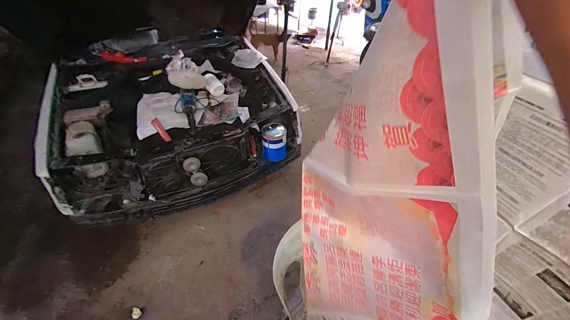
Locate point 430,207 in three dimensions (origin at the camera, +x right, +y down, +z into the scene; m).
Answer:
(0.178, 0.058, 0.305)

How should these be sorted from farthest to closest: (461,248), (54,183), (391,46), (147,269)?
1. (147,269)
2. (54,183)
3. (461,248)
4. (391,46)

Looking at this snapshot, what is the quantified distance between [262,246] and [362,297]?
1.344 m

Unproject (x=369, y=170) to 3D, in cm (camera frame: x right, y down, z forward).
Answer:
(10.7, 1.3, 31.4)

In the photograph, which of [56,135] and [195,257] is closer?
[56,135]

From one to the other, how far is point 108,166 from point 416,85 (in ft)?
5.891

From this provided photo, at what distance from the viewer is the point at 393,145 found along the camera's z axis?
0.271 m

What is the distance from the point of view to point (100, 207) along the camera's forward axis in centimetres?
154.4

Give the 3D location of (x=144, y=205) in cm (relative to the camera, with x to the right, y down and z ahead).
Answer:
(-85.1, 27.3, 151.2)

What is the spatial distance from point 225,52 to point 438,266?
2.427 m

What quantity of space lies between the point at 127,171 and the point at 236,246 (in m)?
0.849

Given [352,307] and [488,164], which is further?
[352,307]

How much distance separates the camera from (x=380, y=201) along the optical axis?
13.75 inches

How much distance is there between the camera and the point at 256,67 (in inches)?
82.60

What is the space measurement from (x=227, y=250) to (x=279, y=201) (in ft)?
1.665

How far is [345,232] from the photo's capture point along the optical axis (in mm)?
445

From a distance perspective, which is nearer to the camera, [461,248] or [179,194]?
[461,248]

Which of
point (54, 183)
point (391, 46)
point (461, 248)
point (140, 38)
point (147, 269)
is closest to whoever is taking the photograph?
point (391, 46)

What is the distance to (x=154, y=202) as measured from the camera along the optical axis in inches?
59.59

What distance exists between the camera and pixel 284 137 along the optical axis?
1713 millimetres

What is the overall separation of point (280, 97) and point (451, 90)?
5.641 ft

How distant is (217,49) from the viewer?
7.486 ft

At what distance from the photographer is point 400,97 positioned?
237 mm
